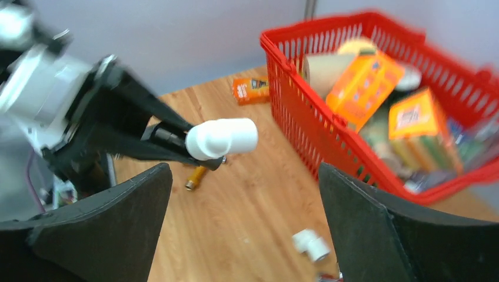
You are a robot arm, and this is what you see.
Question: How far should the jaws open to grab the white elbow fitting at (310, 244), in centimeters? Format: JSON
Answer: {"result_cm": 4}

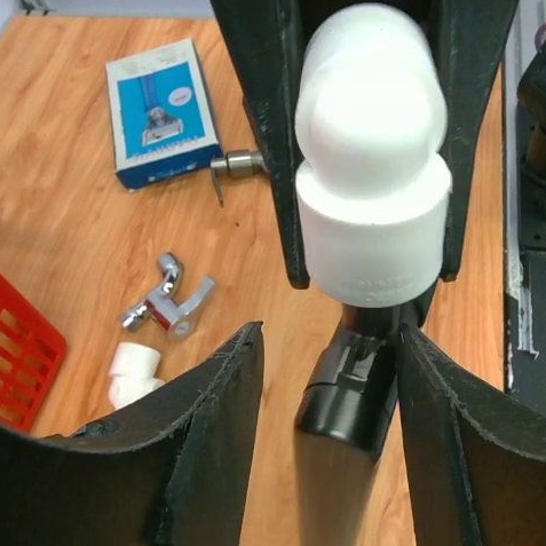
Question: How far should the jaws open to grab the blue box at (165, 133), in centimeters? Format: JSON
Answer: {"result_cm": 11}

